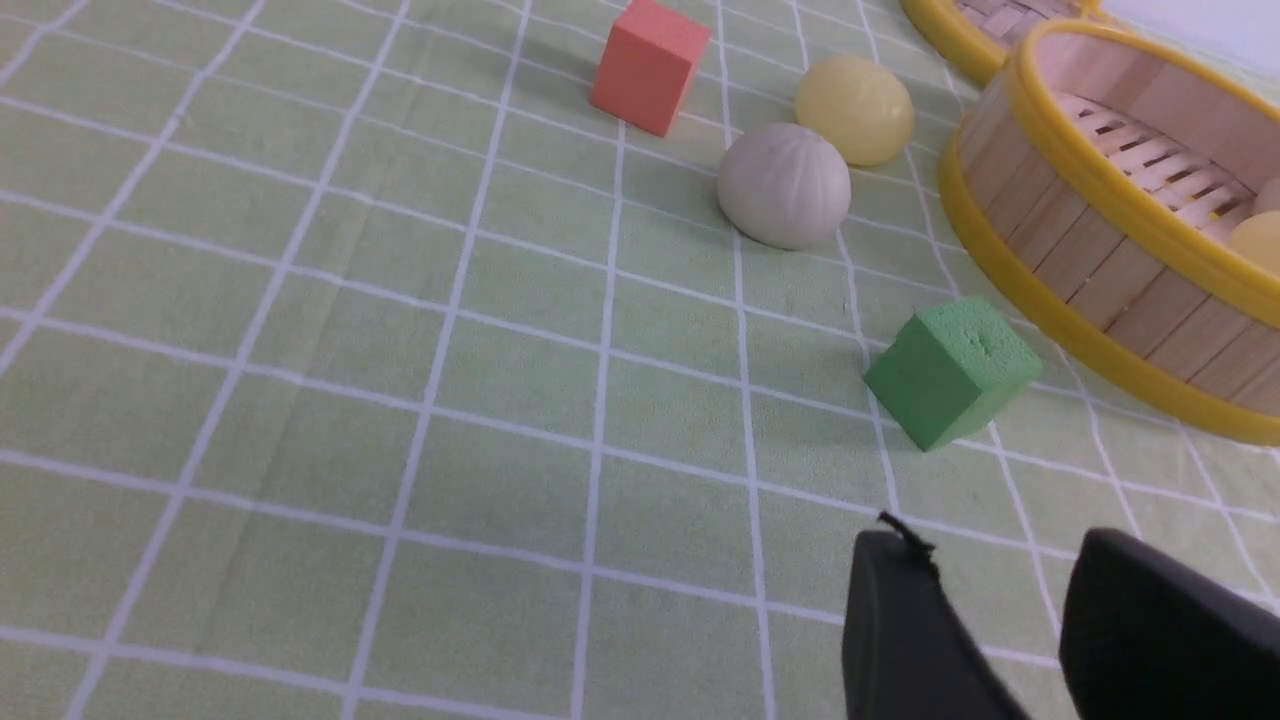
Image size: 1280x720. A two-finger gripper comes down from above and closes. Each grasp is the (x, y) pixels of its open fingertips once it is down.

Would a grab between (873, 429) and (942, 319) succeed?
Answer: Yes

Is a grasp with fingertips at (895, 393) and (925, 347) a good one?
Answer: No

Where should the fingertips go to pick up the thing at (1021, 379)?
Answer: [[876, 319], [989, 479]]

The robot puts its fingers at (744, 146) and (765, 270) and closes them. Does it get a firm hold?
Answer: Yes

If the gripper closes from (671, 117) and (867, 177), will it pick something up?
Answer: No

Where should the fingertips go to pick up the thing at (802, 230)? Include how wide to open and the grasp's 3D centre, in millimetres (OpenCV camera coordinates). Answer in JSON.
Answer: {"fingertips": [[702, 197], [848, 228]], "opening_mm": 63, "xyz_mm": [51, -61, 348]}

